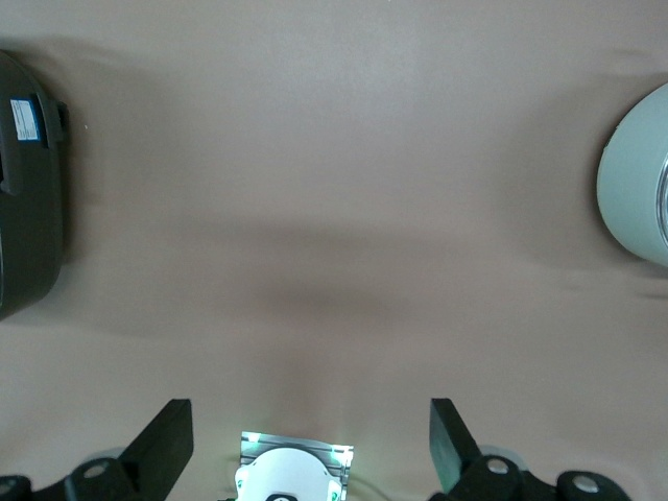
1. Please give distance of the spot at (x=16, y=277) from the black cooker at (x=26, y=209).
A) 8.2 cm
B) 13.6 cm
A)
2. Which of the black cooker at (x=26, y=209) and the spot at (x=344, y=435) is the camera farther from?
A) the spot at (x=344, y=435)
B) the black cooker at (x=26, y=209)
A)
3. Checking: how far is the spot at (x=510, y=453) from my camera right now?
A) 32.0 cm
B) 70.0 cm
B)
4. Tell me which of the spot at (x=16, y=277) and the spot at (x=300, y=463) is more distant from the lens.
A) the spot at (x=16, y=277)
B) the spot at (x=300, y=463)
B)
